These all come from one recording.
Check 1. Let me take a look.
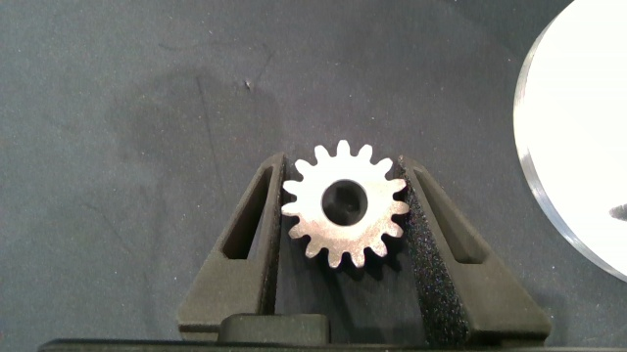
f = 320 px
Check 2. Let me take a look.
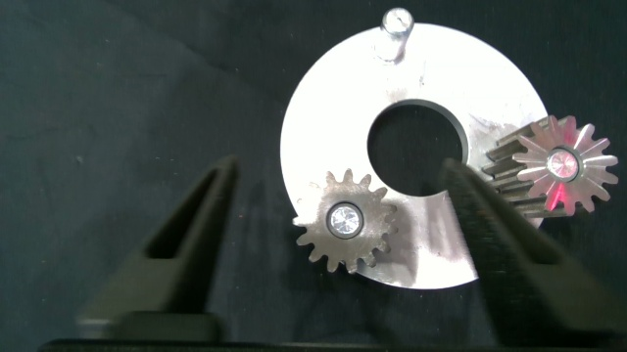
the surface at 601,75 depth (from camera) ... 17.0 cm
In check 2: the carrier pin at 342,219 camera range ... 13.9 cm
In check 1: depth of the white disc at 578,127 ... 12.6 cm
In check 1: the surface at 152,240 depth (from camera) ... 12.7 cm
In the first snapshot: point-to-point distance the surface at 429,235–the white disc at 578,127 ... 9.1 cm
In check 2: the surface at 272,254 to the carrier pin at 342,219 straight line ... 4.4 cm
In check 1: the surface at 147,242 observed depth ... 12.7 cm
